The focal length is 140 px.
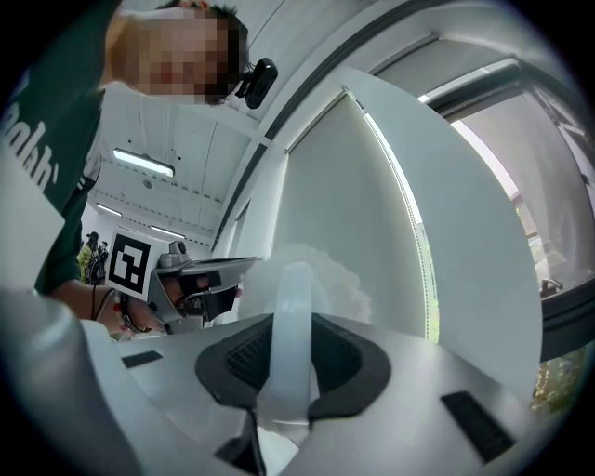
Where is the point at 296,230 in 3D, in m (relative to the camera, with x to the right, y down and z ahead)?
(-0.005, -0.056, 0.701)

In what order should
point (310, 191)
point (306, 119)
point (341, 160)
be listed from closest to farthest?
point (341, 160) < point (310, 191) < point (306, 119)

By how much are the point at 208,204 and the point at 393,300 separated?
317.2 centimetres

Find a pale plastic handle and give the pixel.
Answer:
(291,349)

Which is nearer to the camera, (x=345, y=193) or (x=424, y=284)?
(x=424, y=284)

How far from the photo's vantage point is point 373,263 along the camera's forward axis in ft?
1.081

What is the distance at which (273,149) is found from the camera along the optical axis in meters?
1.232

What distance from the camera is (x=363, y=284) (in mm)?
334

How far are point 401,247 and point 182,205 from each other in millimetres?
3933

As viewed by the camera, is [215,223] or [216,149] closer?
[216,149]

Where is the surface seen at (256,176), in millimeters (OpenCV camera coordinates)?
(-524, -835, 1667)

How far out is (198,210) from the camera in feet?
9.592

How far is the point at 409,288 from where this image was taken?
0.241 metres

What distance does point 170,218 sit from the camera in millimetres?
3255

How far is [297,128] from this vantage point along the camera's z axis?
107.8 centimetres

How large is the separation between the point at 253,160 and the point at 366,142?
1.638 metres

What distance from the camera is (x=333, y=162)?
2.030 feet

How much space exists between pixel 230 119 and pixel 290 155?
0.760m
